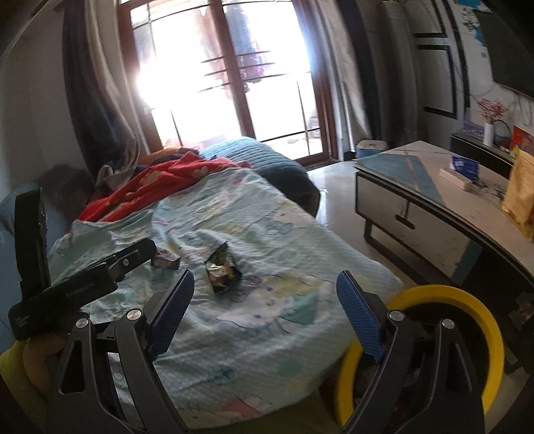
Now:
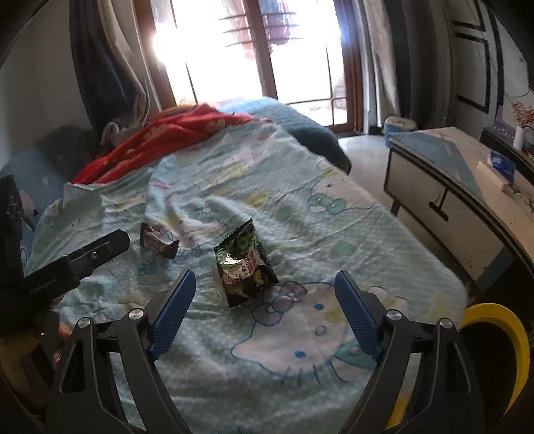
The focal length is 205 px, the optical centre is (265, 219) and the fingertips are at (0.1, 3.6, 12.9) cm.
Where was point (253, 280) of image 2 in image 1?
[228, 276]
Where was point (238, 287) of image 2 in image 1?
[220, 282]
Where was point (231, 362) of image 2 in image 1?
[215, 323]
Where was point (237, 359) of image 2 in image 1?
[219, 320]
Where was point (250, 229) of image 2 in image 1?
[226, 246]
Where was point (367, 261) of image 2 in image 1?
[303, 260]
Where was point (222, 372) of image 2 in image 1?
[210, 329]
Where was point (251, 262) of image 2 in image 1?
[227, 266]
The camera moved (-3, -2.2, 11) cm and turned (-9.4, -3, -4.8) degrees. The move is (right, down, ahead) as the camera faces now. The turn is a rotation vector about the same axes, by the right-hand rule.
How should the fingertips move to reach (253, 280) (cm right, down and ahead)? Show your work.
In image 1: (228, 276)
Lens distortion: small
Without the rotation = (228, 276) rotated by (9.4, 3, 4.8) degrees = (237, 238)
Shift in y = 238 − 280 = -42 px
Pixels from centre = 238 − 219 = 19 px
Depth = (focal length × move down − pixels from centre × move ahead) ÷ shift = (205 × (-2.2) − 19 × 11) ÷ (-42) = (-451 − 209) ÷ (-42) = -660 ÷ (-42) = 15.7 cm
Right of the camera ≈ -1.0 cm
Down from the camera ≈ 4.9 cm
Offset = (right, down, depth) − fingertips = (-1.0, 4.9, 15.7) − (0.1, 3.6, 12.9) = (-1.1, 1.3, 2.8) cm
Would closing now pinch that exact spot? no
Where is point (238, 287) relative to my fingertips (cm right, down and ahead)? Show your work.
In image 1: (220, 282)
Lens distortion: small
Without the rotation = (220, 282) rotated by (9.4, 3, 4.8) degrees = (229, 243)
Shift in y = 243 − 287 = -44 px
Pixels from centre = 243 − 219 = 24 px
Depth = (focal length × move down − pixels from centre × move ahead) ÷ shift = (205 × (-2.2) − 24 × 11) ÷ (-44) = (-451 − 264) ÷ (-44) = -715 ÷ (-44) = 16.2 cm
Right of the camera ≈ -2.3 cm
Down from the camera ≈ 5.7 cm
Offset = (right, down, depth) − fingertips = (-2.3, 5.7, 16.2) − (0.1, 3.6, 12.9) = (-2.4, 2.1, 3.3) cm
Would closing now pinch that exact spot? no
